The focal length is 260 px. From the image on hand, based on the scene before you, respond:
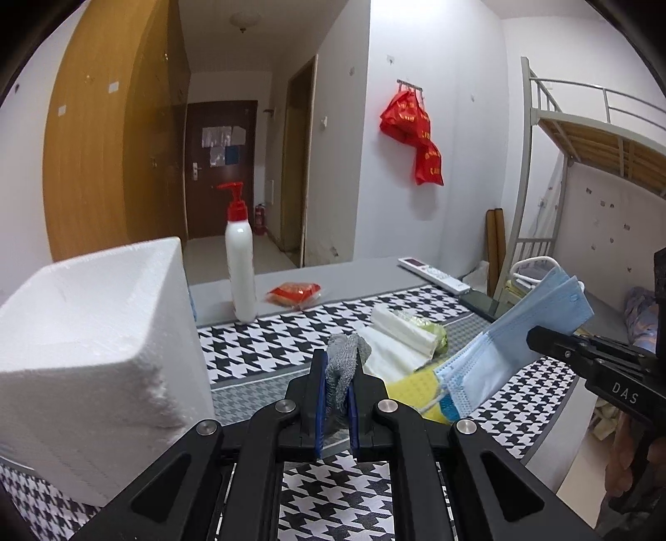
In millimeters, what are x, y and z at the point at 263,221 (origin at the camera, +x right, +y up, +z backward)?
(-1046, 1000, -3556)

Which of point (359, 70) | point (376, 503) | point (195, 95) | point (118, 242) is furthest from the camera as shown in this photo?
point (195, 95)

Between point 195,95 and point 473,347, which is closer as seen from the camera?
point 473,347

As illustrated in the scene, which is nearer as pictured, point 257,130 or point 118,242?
point 118,242

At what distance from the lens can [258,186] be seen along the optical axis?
3.489 m

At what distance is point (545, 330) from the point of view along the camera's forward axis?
0.471ft

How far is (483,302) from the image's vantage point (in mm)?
446

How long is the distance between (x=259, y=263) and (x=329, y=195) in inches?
49.07

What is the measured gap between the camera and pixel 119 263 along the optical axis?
169 mm

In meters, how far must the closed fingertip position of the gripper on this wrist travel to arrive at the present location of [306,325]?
0.247

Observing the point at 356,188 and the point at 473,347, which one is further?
the point at 356,188

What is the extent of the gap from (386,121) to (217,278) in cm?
191.7

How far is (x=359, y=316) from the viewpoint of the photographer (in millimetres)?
402

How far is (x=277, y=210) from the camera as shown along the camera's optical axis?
9.642ft

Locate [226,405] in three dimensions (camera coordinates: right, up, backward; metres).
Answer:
(-0.113, -0.120, -0.230)

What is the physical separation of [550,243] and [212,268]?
317.4 cm

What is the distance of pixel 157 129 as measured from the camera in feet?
4.355

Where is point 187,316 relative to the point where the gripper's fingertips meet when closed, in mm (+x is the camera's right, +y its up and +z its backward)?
(-123, 12, -59)

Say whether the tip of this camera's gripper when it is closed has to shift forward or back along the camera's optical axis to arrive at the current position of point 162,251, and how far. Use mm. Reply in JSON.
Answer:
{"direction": "forward", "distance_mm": 34}

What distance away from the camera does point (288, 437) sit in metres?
0.066

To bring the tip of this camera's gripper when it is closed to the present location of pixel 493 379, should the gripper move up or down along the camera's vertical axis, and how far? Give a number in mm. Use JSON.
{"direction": "down", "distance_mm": 34}

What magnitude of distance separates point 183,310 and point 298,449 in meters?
0.158

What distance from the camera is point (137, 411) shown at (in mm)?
74

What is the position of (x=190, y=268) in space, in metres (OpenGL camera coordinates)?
(-1.526, 0.222, -2.391)

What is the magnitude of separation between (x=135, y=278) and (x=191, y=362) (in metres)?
0.100

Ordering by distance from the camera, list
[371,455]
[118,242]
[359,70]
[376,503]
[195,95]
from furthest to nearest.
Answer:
[195,95], [359,70], [118,242], [376,503], [371,455]

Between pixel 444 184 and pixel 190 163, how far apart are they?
3268 mm
